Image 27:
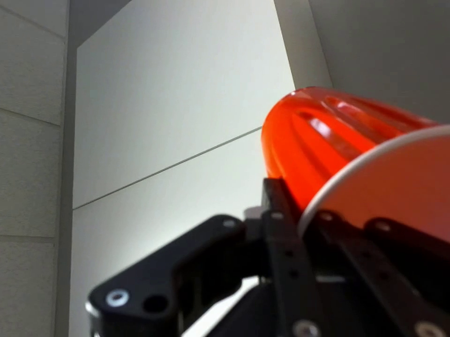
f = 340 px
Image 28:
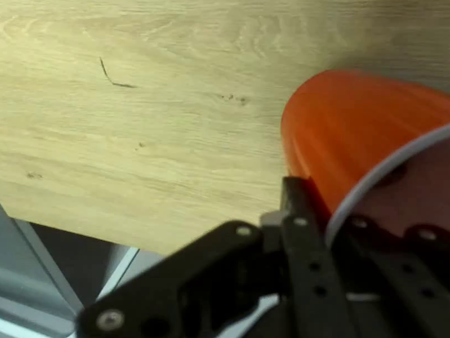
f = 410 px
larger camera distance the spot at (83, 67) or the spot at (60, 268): The spot at (60, 268)
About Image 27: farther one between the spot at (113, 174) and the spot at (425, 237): The spot at (113, 174)
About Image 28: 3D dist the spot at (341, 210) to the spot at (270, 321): 4.9cm
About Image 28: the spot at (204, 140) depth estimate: 38.1cm
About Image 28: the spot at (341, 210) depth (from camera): 12.5cm
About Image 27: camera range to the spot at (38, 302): 119.4cm
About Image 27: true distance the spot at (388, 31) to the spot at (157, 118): 66.1cm
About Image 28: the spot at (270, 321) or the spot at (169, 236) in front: The spot at (270, 321)
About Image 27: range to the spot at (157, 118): 94.5cm
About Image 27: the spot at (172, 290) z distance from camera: 8.9cm
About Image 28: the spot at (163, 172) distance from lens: 43.3cm
